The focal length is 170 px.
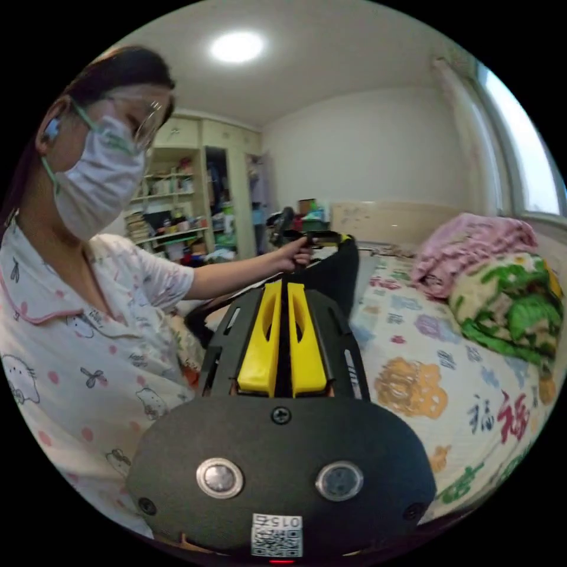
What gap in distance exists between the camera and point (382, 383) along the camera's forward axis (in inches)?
12.61

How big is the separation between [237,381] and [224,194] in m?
3.24

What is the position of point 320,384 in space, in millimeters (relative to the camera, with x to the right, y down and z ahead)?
(14, 38, 59)

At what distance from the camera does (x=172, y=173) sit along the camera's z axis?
2043mm

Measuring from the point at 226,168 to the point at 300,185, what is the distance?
4.498 feet

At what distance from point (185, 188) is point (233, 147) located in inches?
44.23

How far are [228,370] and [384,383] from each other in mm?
416

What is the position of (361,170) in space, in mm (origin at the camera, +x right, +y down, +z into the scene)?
(1120, -1710, 1914)

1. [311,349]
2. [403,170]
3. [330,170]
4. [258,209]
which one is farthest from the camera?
[258,209]

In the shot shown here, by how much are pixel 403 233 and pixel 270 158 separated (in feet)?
8.90

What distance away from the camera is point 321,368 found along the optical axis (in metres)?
0.07

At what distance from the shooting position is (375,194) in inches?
76.93

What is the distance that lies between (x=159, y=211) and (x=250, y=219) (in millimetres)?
1689

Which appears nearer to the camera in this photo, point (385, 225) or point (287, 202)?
point (385, 225)

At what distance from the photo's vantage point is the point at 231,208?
2.66 metres

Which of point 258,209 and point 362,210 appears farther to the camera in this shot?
point 258,209

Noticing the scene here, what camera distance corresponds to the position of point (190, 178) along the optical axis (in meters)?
2.33

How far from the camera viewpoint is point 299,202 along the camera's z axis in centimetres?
262.5

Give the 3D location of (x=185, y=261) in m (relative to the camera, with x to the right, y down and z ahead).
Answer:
(-1.767, -0.483, 2.637)

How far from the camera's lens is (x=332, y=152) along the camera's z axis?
2.02m

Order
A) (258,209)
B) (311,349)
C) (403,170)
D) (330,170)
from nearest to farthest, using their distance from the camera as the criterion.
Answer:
1. (311,349)
2. (403,170)
3. (330,170)
4. (258,209)

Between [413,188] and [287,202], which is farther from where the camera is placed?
[287,202]

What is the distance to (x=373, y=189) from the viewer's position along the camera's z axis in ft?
6.37
